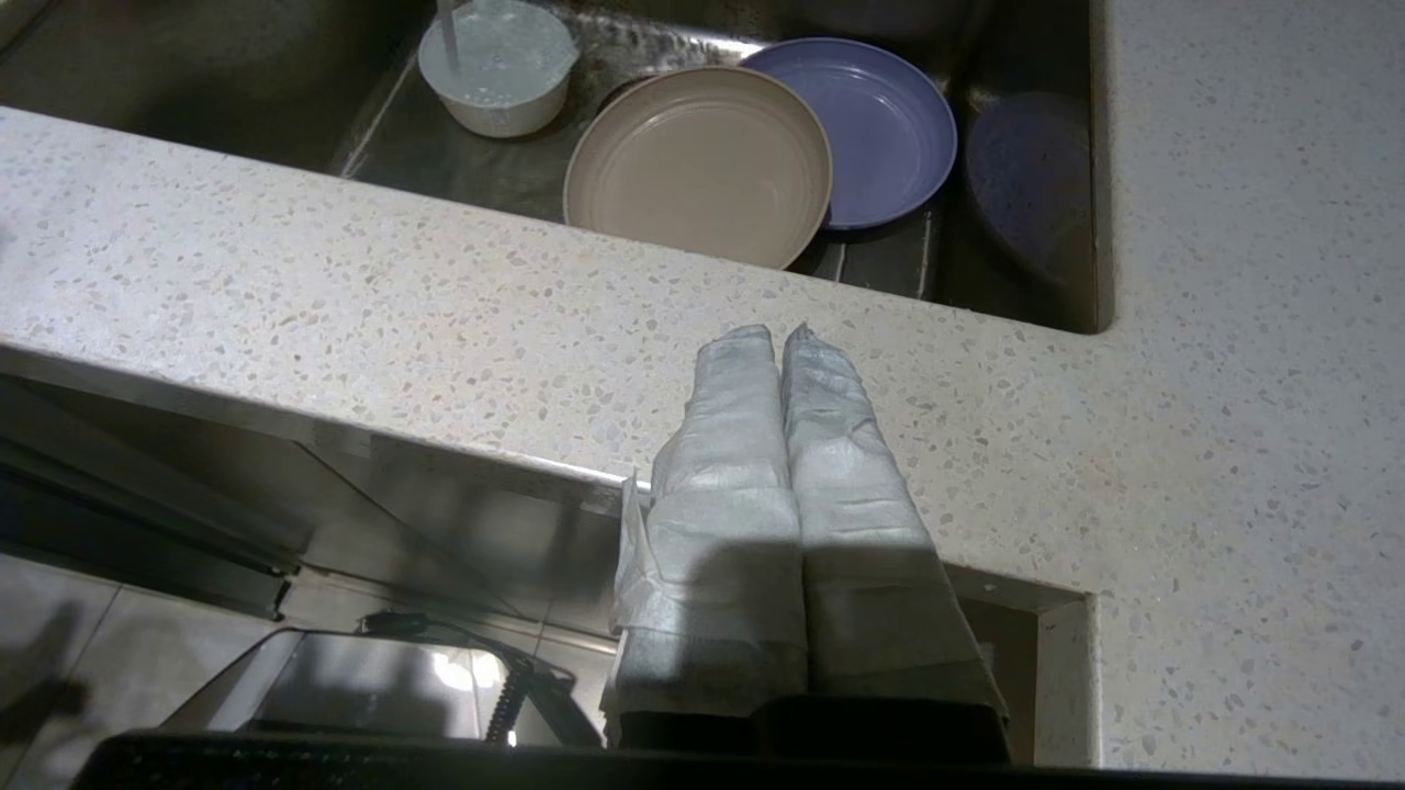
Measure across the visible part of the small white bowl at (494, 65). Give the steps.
Real size ≈ 11.8 cm
Endpoints: (420, 42), (566, 88)
Apparent size = √((566 - 420)² + (88 - 42)²) = 153 px
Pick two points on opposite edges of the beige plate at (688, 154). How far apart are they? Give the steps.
Real size ≈ 18.5 cm
Endpoints: (585, 132), (830, 184)
Apparent size = √((830 - 585)² + (184 - 132)²) = 250 px
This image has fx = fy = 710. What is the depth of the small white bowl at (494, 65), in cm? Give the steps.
Distance from the camera = focal length · real size / apparent size = 710 · 11.8 / 153 = 54.8 cm
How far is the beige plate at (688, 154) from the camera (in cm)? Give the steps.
Distance from the camera = focal length · real size / apparent size = 710 · 18.5 / 250 = 52.5 cm
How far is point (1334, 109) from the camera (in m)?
0.313
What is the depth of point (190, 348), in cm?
24.5
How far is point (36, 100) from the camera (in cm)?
33.1
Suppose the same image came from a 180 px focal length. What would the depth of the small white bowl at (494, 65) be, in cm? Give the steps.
Distance from the camera = focal length · real size / apparent size = 180 · 11.8 / 153 = 13.9 cm
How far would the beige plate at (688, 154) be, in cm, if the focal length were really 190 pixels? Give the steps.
Distance from the camera = focal length · real size / apparent size = 190 · 18.5 / 250 = 14.1 cm
